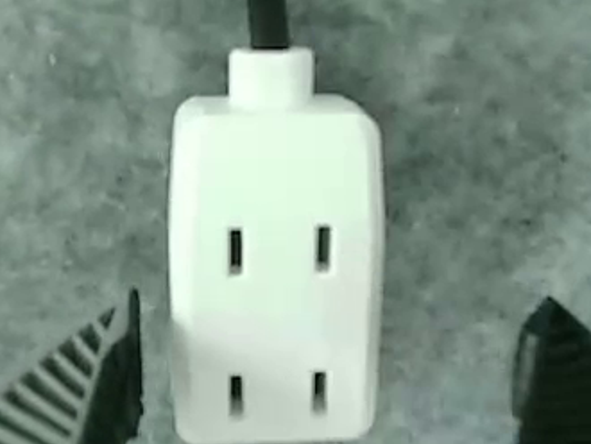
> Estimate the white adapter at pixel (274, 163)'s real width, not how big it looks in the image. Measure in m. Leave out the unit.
0.030
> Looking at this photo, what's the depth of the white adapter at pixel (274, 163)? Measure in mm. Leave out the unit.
109
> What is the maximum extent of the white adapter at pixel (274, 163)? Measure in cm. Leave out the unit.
5.7
